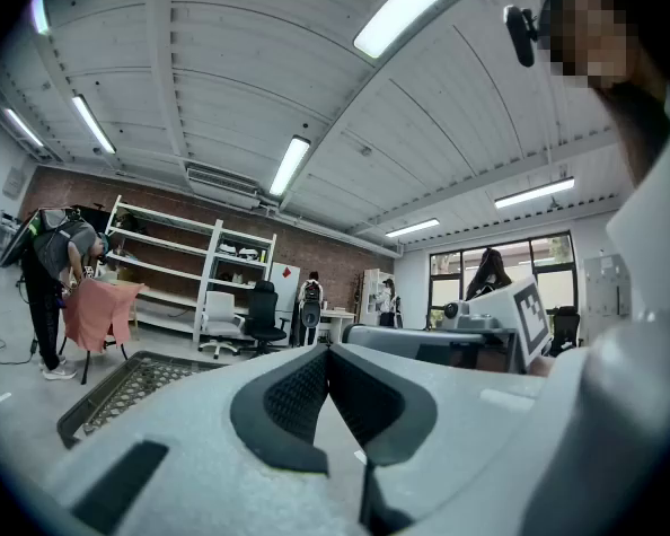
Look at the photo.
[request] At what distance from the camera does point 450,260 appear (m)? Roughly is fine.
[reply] 4.32 m
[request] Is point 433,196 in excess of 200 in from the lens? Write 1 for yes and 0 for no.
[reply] 0
